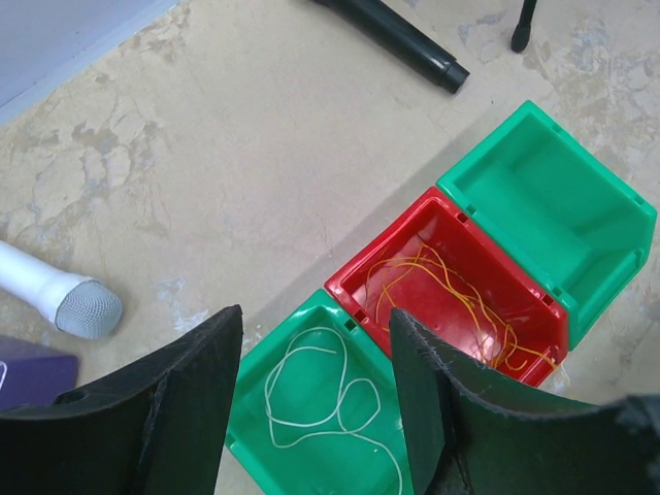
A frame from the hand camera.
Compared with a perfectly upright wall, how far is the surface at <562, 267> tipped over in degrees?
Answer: 89
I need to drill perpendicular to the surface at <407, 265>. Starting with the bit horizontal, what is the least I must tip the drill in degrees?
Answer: 86
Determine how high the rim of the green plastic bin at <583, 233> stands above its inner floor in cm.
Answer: 7.8
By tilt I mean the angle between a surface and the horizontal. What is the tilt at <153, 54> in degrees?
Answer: 0
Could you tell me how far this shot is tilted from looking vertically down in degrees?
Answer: 15
